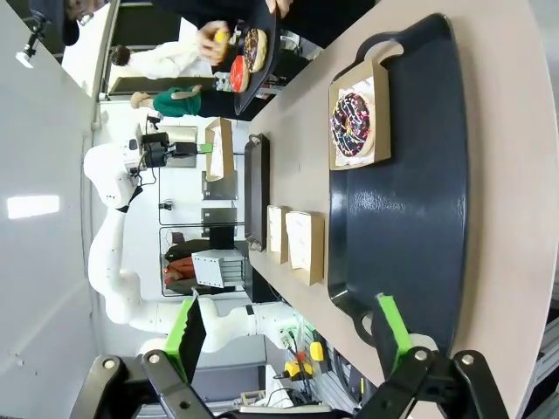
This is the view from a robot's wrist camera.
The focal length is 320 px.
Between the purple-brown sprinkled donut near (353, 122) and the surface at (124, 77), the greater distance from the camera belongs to the surface at (124, 77).
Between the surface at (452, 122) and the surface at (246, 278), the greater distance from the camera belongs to the surface at (246, 278).
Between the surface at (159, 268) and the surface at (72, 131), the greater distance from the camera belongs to the surface at (159, 268).
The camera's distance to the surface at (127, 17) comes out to 3.73 meters.
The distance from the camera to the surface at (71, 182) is 3.30 meters.
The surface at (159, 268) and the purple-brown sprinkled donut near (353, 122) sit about 4.67 meters from each other.
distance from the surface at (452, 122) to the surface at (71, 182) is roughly 4.10 meters
